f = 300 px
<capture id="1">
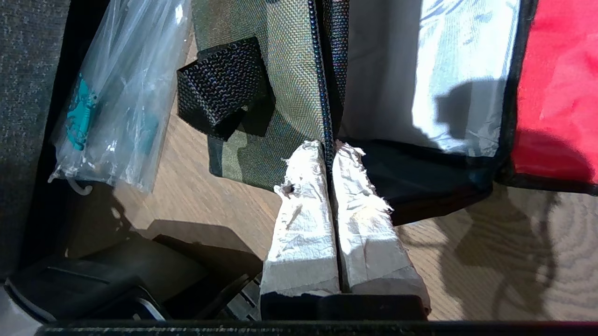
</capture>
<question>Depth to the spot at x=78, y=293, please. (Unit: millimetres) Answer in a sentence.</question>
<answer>The spot at x=78, y=293 lies at roughly 292 millimeters from the camera.</answer>
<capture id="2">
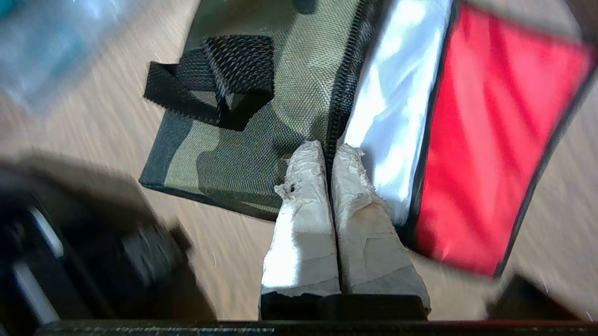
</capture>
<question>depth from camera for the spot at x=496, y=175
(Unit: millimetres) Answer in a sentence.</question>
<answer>Measured from the camera, the spot at x=496, y=175 is 382 millimeters away.</answer>
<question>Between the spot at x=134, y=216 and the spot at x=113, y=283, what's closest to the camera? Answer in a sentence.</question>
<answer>Of the spot at x=113, y=283 and the spot at x=134, y=216, the one nearer the lens is the spot at x=113, y=283.</answer>
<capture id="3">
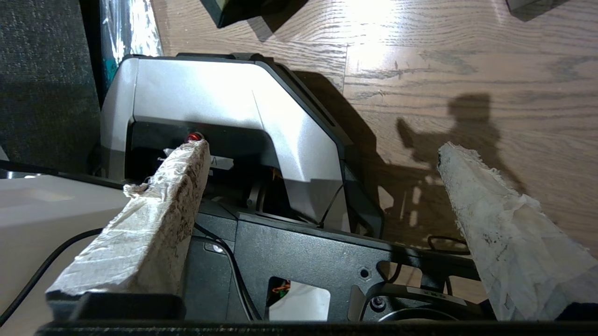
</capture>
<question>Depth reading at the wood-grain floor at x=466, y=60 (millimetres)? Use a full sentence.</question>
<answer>The distance between the camera and the wood-grain floor at x=466, y=60 comes out to 561 millimeters.</answer>
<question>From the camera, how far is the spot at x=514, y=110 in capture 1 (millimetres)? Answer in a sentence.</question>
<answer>The camera is separated from the spot at x=514, y=110 in capture 1 by 265 millimeters.</answer>
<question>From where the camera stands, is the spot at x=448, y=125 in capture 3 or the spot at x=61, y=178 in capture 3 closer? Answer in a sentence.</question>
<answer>When the spot at x=448, y=125 in capture 3 and the spot at x=61, y=178 in capture 3 are compared by distance to the camera, the closer is the spot at x=61, y=178 in capture 3.</answer>
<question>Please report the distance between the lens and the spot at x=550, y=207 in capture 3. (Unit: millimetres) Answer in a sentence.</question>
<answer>The photo places the spot at x=550, y=207 in capture 3 at a depth of 602 millimeters.</answer>
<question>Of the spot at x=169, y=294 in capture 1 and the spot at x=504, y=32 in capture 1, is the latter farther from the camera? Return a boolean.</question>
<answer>False</answer>
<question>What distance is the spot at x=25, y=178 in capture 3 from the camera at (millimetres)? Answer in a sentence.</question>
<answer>The distance between the lens and the spot at x=25, y=178 in capture 3 is 472 millimeters.</answer>
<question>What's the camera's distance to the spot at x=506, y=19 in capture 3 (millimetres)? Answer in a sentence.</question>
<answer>Relative to the camera, the spot at x=506, y=19 in capture 3 sits at a depth of 519 millimeters.</answer>
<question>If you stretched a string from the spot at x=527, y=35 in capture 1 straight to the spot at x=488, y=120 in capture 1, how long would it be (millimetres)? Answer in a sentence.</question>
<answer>The spot at x=527, y=35 in capture 1 and the spot at x=488, y=120 in capture 1 sit about 74 millimeters from each other.</answer>
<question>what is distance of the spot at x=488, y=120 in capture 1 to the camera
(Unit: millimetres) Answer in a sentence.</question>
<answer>The depth of the spot at x=488, y=120 in capture 1 is 276 millimeters.</answer>
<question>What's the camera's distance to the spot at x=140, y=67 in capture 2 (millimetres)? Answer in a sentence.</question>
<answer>Relative to the camera, the spot at x=140, y=67 in capture 2 sits at a depth of 453 millimeters.</answer>
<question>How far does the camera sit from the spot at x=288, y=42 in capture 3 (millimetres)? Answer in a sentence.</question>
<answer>The distance between the lens and the spot at x=288, y=42 in capture 3 is 653 millimeters.</answer>
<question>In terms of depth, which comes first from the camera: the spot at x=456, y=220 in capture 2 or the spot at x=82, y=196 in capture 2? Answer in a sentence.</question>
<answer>Comparing how far the spot at x=456, y=220 in capture 2 and the spot at x=82, y=196 in capture 2 are from the camera, the nearer is the spot at x=456, y=220 in capture 2.</answer>
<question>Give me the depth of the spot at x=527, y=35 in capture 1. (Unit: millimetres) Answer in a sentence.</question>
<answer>The distance between the camera and the spot at x=527, y=35 in capture 1 comes out to 250 millimeters.</answer>
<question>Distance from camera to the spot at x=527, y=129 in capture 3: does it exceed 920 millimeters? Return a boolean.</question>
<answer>False</answer>
